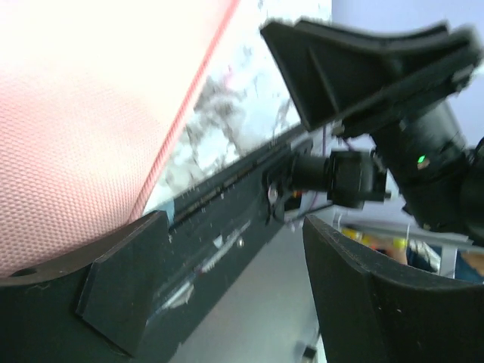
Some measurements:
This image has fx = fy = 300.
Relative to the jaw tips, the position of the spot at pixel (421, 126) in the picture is higher.
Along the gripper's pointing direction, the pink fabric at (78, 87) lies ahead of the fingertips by 6.8 centimetres.
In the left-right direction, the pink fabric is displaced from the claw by 8.7 centimetres left.
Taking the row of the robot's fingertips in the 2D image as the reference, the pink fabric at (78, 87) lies above it.
